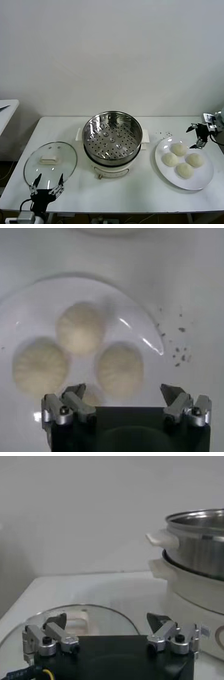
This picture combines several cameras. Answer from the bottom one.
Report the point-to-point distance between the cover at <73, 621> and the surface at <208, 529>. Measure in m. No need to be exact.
0.27 m
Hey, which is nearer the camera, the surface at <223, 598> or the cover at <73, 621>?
the surface at <223, 598>
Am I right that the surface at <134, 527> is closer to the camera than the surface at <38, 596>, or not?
no
